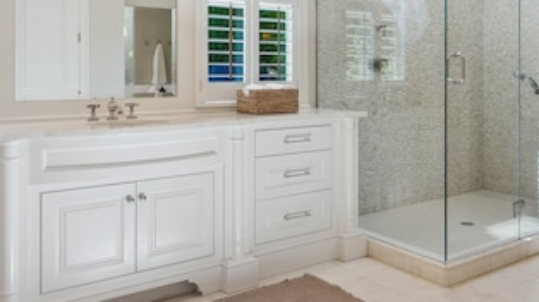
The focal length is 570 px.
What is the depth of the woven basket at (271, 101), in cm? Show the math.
Edges: (236, 102), (299, 100)
Real span ~ 36.0 cm
Span in pixels = sqrt((299 - 236)**2 + (102 - 100)**2) = 63 px
Depth = focal length * real span / span in pixels = 570 * 36.0 / 63 = 325.7 cm
